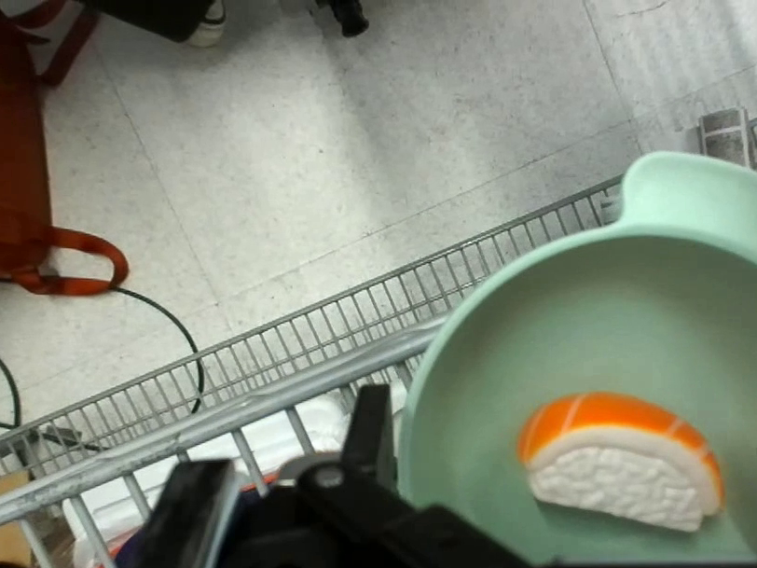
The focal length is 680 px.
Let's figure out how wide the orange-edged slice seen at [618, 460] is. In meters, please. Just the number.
0.034
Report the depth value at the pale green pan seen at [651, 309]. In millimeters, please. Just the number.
184
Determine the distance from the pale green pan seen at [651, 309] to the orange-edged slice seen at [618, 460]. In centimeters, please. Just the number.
4.3
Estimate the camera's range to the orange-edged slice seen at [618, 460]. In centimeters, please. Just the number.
19.1
